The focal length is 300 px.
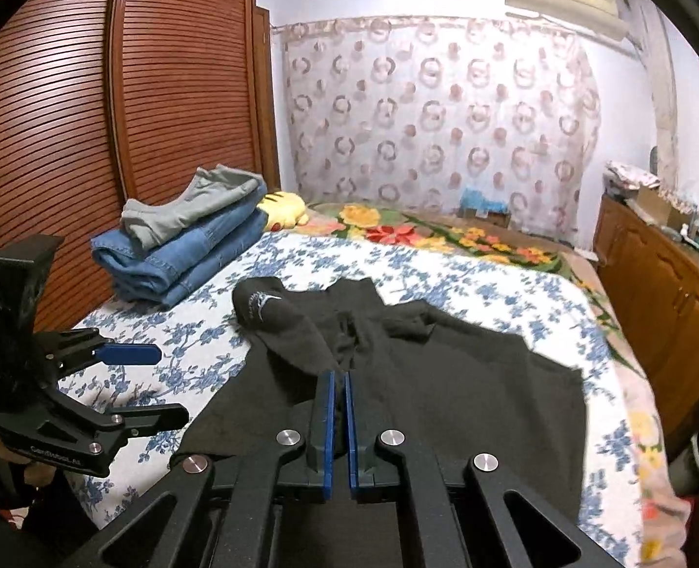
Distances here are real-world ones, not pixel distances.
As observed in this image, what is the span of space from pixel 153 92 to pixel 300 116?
150.6 centimetres

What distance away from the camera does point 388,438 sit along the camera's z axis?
73 mm

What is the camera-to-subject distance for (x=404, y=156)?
191.5 centimetres

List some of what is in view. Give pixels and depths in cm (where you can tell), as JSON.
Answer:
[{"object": "black pants", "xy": [438, 380], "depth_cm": 23.2}, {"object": "wooden wardrobe", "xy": [72, 116]}, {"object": "bed", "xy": [511, 282], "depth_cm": 36.1}, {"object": "grey garment", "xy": [185, 209], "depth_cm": 36.4}]

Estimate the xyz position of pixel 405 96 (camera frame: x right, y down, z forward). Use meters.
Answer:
(0.376, -1.232, 1.710)

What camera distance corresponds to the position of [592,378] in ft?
0.698

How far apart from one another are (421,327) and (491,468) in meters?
0.220

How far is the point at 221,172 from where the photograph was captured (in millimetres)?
457

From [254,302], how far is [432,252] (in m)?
0.265

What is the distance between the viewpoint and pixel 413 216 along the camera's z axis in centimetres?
141.1

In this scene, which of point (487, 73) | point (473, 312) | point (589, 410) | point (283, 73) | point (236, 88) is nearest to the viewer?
point (589, 410)

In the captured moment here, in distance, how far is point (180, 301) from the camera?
35.2 cm

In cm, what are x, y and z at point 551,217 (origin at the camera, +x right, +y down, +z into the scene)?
(132.8, -45.5, 165.7)

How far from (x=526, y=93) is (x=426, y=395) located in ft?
6.676

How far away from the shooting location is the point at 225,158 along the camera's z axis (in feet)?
3.592

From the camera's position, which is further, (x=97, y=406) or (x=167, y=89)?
(x=167, y=89)

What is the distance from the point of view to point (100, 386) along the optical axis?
21.8cm

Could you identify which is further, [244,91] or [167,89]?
[244,91]
